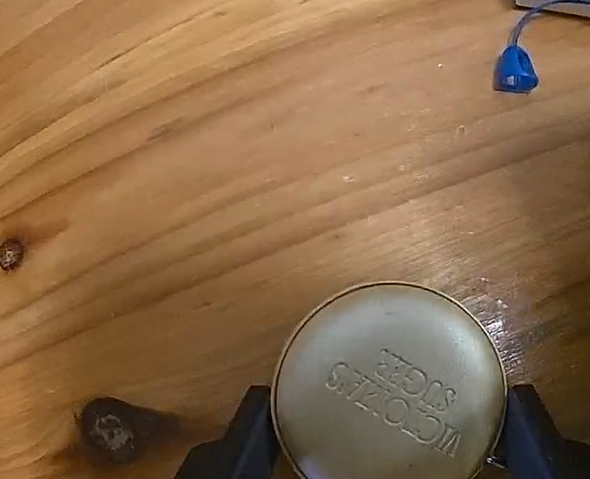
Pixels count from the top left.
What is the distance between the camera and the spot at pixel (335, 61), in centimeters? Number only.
14.6

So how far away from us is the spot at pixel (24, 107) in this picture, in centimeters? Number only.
16.8

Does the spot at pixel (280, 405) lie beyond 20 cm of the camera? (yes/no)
No.

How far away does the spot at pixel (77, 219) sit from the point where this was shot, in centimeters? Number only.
15.1

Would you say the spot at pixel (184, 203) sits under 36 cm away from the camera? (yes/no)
Yes.

